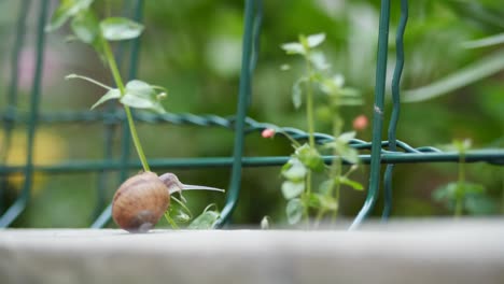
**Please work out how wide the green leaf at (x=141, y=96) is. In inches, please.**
0.5 inches

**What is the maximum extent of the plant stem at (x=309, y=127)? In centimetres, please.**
8.5 centimetres

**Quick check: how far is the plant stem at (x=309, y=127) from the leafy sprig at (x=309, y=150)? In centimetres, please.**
1.4 centimetres

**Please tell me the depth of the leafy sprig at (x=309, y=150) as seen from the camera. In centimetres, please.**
57.6 centimetres

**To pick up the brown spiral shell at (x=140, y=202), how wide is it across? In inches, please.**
1.1 inches

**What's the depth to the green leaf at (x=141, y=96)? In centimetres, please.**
60.0 centimetres

